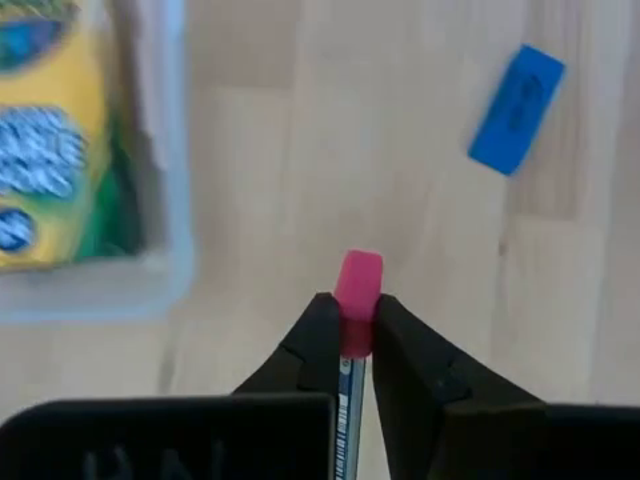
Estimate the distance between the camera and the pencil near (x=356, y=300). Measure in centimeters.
9.8
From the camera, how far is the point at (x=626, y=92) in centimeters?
18.4
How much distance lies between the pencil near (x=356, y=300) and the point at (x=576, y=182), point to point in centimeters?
14.0
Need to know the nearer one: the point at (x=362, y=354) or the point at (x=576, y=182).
point at (x=362, y=354)
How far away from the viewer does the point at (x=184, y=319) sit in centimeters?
18.2
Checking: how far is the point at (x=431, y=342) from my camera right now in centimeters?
7.8
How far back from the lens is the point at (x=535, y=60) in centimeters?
17.8
